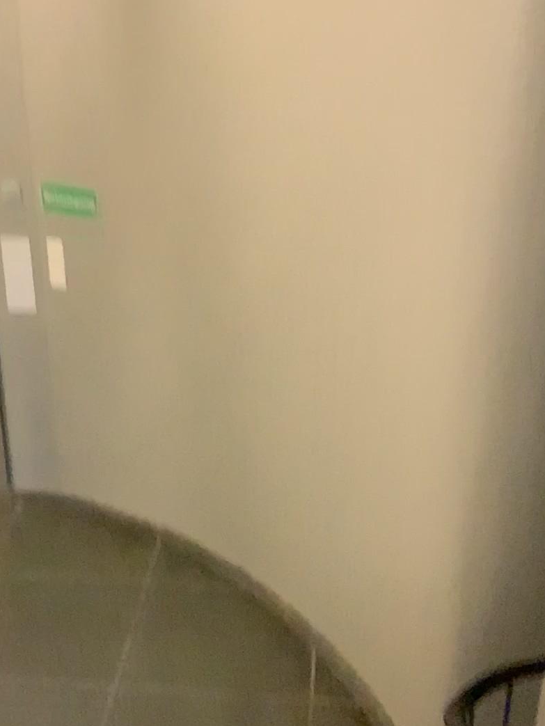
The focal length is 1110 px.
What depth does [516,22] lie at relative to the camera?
263cm

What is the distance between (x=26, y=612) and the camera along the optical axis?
444cm

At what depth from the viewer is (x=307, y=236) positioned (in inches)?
146

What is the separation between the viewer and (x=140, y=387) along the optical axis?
471 cm

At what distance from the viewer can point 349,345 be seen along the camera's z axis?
3619 mm

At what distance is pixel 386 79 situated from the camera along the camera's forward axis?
3169 millimetres

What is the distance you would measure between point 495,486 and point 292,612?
1580mm

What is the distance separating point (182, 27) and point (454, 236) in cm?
154

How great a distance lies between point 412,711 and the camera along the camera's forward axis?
3519 mm

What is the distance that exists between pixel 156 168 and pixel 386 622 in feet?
6.27

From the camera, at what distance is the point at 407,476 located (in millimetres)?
3401

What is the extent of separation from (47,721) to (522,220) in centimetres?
239

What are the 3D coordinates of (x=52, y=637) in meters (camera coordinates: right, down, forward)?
(-0.87, 1.09, 4.29)

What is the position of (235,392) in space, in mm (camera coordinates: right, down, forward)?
(-146, 117, 4324)

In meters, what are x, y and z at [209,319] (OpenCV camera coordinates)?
(-0.25, -0.17, 4.32)

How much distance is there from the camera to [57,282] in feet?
15.7
